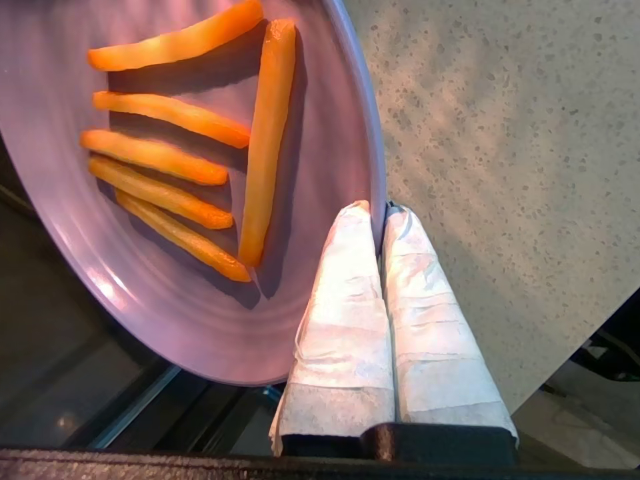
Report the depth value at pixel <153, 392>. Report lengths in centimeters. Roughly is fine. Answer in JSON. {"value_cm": 27}
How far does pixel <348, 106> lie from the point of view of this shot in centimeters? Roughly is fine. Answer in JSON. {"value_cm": 12}
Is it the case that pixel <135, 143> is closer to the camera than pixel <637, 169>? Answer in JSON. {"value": true}
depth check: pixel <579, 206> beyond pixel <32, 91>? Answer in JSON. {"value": true}
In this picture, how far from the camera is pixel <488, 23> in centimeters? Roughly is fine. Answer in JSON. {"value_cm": 23}
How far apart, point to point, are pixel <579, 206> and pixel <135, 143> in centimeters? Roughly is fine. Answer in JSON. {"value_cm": 24}
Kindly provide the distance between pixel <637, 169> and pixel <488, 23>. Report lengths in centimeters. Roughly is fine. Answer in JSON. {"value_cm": 11}
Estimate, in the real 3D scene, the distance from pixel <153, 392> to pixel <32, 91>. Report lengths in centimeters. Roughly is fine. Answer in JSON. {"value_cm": 18}
